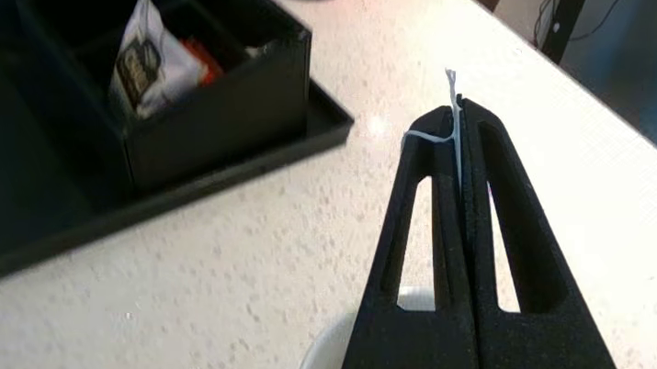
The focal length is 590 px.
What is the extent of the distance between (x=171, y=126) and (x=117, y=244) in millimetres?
75

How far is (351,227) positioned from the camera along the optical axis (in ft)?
1.220

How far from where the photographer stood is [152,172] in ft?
1.146

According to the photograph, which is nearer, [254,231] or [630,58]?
[254,231]

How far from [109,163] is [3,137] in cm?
8.9

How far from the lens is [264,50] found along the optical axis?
0.347m

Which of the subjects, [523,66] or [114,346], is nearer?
[114,346]

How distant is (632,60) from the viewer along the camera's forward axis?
1.621m

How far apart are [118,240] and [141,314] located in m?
0.053

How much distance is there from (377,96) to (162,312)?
23.0cm

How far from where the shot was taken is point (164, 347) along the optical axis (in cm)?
31.1

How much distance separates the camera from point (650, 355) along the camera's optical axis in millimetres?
317

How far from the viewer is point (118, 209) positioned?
348 millimetres

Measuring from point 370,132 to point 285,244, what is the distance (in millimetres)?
118

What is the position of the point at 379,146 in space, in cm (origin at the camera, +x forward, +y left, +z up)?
(42.6, -3.8, 2.8)

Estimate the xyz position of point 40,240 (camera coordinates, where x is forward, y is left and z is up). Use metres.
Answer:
(0.331, 0.146, -0.028)

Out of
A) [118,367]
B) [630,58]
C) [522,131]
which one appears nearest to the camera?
[118,367]

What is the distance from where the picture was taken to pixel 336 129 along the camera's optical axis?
40.7cm

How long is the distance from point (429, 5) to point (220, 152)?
0.305 metres

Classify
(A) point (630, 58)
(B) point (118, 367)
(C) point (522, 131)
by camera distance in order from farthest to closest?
(A) point (630, 58) > (C) point (522, 131) > (B) point (118, 367)

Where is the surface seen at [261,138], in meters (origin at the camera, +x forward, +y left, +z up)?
(0.386, 0.041, 0.030)

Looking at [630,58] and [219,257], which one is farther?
[630,58]

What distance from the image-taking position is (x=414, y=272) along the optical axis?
35.0 cm
